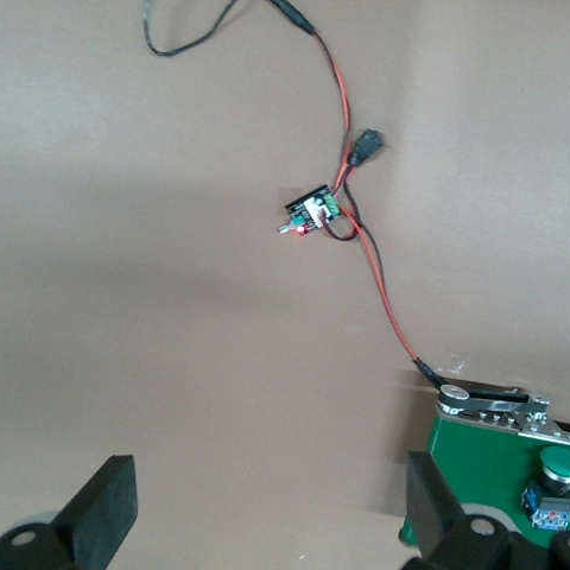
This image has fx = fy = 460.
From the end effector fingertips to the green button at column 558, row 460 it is 40cm.
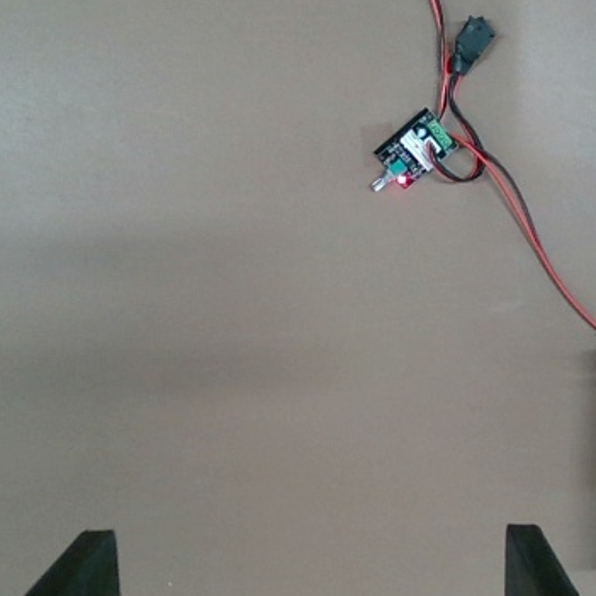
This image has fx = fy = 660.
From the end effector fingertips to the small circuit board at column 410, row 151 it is 35cm.
